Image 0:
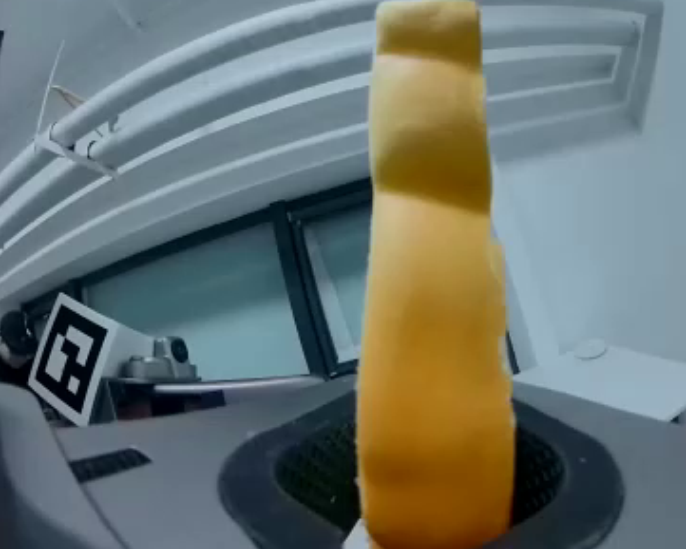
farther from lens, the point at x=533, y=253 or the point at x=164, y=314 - The point at x=164, y=314.
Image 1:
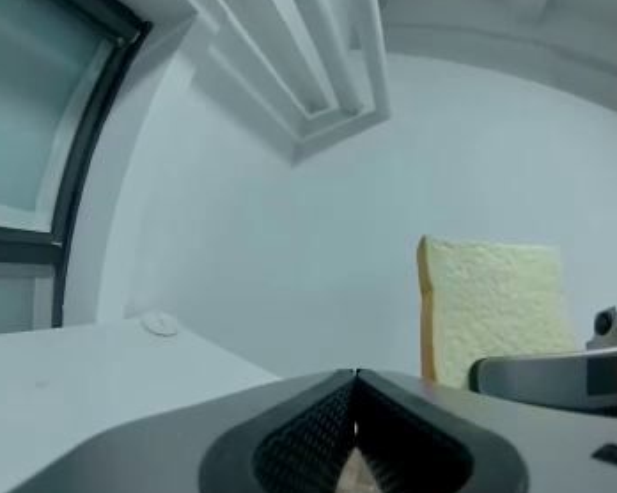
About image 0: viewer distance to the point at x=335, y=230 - 1501 mm.
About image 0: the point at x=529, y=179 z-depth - 1003 mm.
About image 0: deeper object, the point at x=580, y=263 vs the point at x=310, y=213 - The point at x=310, y=213.
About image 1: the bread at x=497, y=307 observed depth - 138 mm.
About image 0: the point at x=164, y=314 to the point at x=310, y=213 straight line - 1122 mm.
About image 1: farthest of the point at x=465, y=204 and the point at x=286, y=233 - The point at x=286, y=233.
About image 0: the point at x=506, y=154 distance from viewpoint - 1032 mm.
